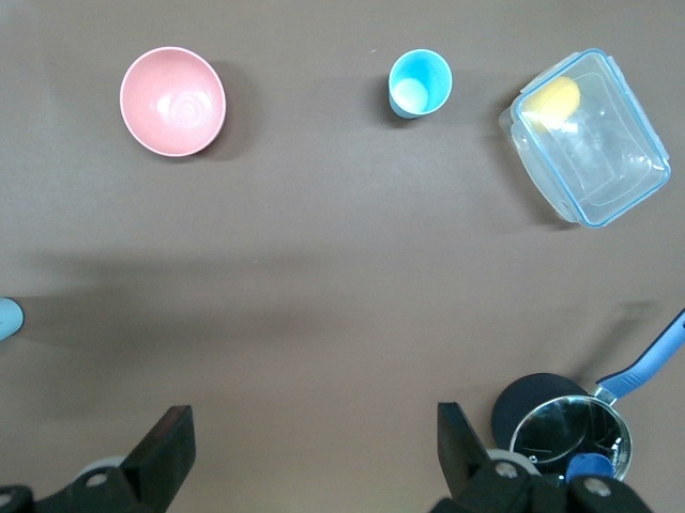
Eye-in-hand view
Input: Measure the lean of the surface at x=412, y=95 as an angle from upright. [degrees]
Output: 88
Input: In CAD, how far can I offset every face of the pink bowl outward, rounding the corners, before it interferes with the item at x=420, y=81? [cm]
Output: 21
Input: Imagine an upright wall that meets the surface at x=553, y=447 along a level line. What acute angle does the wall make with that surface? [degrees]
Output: 82
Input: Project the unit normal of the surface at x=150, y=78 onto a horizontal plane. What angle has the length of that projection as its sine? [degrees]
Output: 42
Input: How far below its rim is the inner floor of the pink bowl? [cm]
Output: 4
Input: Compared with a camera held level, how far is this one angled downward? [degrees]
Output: 82
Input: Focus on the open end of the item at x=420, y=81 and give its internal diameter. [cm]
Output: 7
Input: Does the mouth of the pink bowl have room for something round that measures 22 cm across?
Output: nope
